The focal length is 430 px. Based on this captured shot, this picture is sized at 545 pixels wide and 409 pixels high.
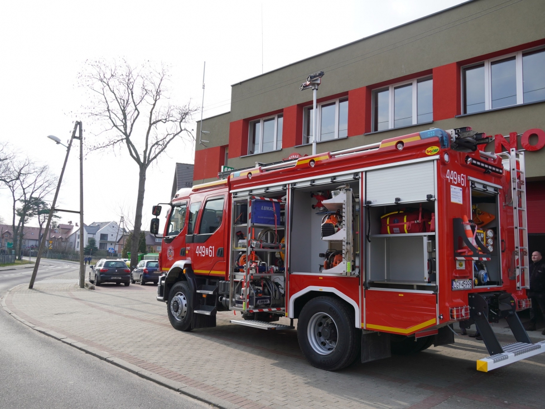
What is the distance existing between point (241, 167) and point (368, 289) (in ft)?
38.2

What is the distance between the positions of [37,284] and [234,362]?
1967cm

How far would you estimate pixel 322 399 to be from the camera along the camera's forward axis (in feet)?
16.4

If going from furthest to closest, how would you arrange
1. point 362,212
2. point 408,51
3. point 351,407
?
point 408,51 > point 362,212 > point 351,407

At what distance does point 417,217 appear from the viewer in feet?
18.1

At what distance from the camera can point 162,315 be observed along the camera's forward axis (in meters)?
12.0

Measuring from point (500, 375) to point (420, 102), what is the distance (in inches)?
305

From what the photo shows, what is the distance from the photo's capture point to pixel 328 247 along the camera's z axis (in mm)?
7009

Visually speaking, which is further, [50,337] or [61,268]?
[61,268]

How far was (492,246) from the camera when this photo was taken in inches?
249

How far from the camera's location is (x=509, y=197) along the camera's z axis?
6561 mm

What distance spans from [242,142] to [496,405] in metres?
13.2

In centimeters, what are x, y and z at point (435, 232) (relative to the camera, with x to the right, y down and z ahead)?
(194, 34, 512)

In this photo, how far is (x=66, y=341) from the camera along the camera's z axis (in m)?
8.00

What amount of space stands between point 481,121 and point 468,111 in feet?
2.34

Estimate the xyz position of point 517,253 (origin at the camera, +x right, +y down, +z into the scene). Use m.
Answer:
(3.69, 0.73, 6.49)

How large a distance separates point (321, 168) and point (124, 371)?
411 cm

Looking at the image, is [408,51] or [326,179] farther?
[408,51]

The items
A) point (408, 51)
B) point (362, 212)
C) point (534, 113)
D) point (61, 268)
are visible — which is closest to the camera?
point (362, 212)

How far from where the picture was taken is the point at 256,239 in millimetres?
7746

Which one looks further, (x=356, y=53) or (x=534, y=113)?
(x=356, y=53)

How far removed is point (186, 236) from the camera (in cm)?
983

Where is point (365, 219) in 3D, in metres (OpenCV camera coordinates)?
(1.25, 0.20, 5.85)
